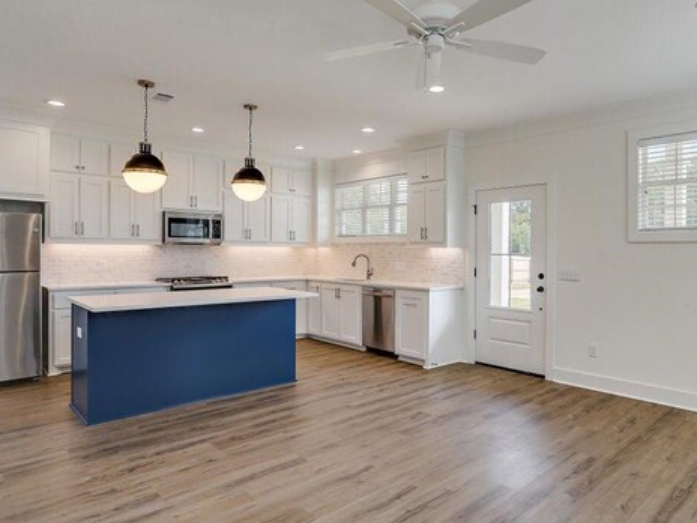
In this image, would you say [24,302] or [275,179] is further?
[275,179]

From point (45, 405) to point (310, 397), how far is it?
2.24 m

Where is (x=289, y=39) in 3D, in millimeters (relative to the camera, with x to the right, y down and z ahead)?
(-379, -1453, 3283)

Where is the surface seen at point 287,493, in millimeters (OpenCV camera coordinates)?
(-330, 1295, 2785)

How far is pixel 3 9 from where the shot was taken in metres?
3.04

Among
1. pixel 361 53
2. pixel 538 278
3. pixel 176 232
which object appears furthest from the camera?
pixel 176 232

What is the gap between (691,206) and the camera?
400 cm

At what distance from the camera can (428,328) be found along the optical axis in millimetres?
5615

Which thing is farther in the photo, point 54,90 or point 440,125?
point 440,125

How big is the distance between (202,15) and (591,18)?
2.31 meters

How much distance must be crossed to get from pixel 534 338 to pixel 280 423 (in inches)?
113

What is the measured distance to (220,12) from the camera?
2960 millimetres

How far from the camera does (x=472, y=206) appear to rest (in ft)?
19.0

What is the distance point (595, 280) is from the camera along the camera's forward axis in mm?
4628

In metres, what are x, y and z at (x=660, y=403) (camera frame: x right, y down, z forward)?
(2.78, 1.27, 4.14)

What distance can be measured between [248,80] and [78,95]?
171 cm

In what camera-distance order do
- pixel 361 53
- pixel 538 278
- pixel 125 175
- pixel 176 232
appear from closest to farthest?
pixel 361 53
pixel 125 175
pixel 538 278
pixel 176 232

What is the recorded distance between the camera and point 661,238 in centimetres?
415

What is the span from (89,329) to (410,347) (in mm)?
3342

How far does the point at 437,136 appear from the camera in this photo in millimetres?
5779

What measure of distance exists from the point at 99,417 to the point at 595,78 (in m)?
4.70

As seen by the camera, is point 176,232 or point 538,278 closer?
point 538,278

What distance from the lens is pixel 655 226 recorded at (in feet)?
13.9
